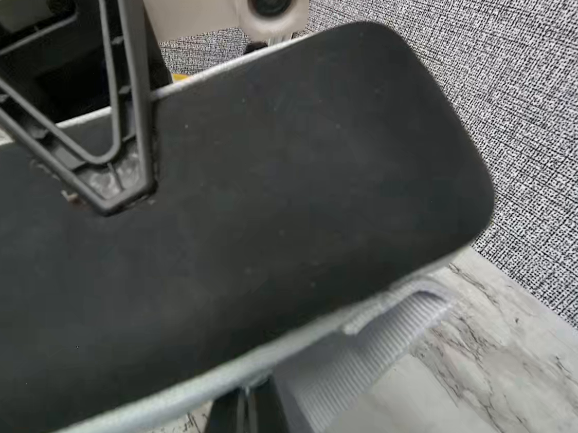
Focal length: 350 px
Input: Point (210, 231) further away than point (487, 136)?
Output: No.
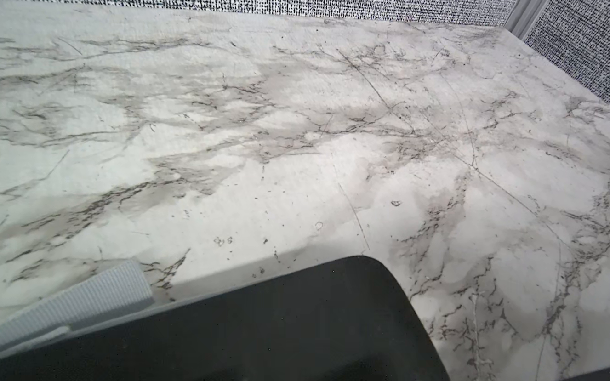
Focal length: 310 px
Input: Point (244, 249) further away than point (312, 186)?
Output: No.
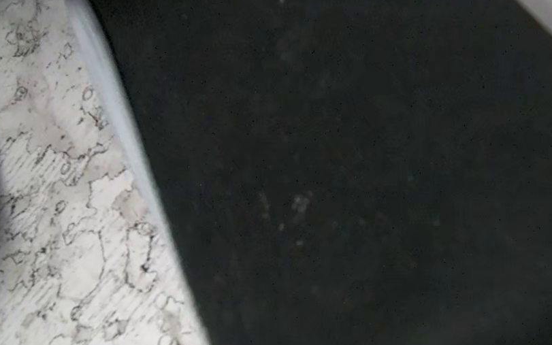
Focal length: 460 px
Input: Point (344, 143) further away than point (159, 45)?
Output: No.
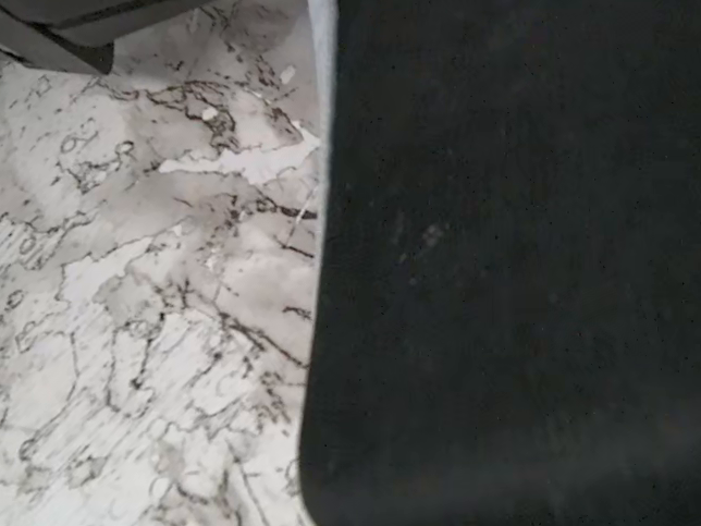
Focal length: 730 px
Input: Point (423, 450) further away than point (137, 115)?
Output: No.
